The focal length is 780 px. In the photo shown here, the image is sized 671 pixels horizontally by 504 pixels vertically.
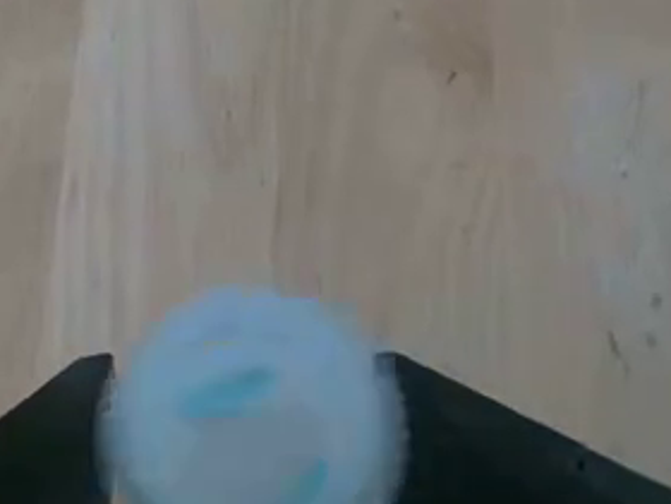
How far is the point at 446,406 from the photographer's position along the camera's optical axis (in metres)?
0.091

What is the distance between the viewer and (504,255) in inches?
6.67

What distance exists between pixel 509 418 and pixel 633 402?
0.087 meters

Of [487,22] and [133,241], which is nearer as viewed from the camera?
[133,241]

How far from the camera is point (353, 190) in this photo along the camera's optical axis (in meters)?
0.168

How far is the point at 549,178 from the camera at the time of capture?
17.6 centimetres

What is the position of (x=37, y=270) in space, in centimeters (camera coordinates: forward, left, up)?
(15.0, 6.1, -0.4)

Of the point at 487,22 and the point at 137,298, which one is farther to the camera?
the point at 487,22

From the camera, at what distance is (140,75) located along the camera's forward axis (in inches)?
6.55

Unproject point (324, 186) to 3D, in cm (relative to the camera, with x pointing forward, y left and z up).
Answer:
(16.7, 0.3, 1.4)

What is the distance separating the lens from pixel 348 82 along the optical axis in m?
0.175

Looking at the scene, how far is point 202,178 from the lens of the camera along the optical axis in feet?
0.532

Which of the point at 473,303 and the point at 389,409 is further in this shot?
the point at 473,303

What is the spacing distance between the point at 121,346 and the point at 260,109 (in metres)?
0.059

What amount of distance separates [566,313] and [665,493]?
97 millimetres

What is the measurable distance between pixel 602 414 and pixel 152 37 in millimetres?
121

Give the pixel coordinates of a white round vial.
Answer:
(252,433)

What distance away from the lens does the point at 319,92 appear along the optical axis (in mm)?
173
